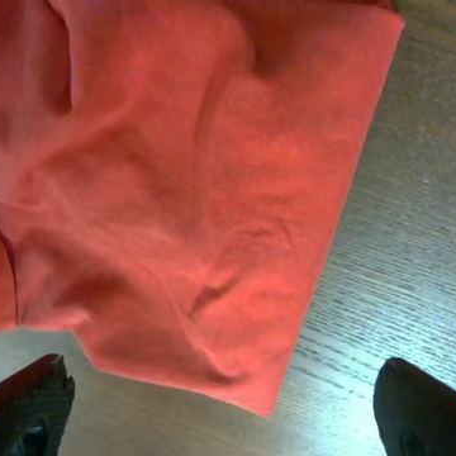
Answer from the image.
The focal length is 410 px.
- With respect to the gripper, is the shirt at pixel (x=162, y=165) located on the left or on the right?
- Left, I think.
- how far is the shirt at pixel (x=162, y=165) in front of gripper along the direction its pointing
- Something like 8.0 centimetres.
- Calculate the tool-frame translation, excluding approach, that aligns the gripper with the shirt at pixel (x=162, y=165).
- It's 2.3 centimetres to the left and 2.7 centimetres up.
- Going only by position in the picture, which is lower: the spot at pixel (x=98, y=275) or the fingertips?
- In the picture, the fingertips appear lower than the spot at pixel (x=98, y=275).
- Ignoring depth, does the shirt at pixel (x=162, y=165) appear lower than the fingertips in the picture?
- No.
